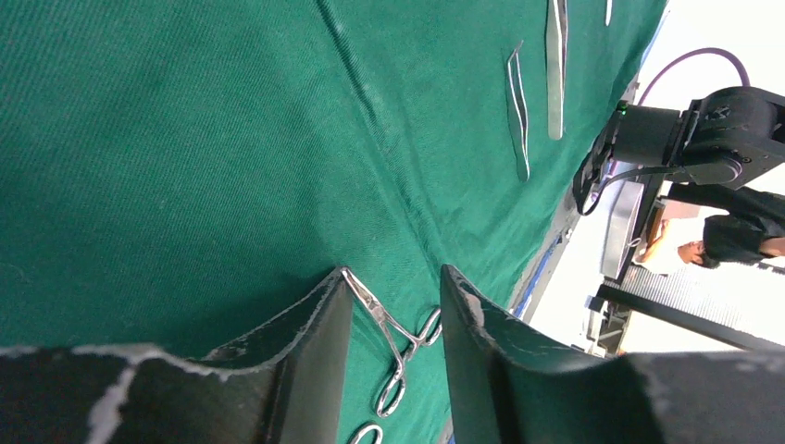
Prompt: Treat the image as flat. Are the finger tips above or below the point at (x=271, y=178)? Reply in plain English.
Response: In the image, the finger tips are below the point at (x=271, y=178).

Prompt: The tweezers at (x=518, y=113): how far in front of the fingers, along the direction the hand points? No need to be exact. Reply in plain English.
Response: The axial distance from the jaws to the tweezers at (x=518, y=113) is 11 centimetres.

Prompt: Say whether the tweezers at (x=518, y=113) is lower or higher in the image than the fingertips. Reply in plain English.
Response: The tweezers at (x=518, y=113) is higher in the image.

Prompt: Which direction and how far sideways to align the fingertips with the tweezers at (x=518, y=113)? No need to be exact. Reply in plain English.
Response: I need to move sideways to line up with the tweezers at (x=518, y=113), and the move is 7 centimetres to the right.

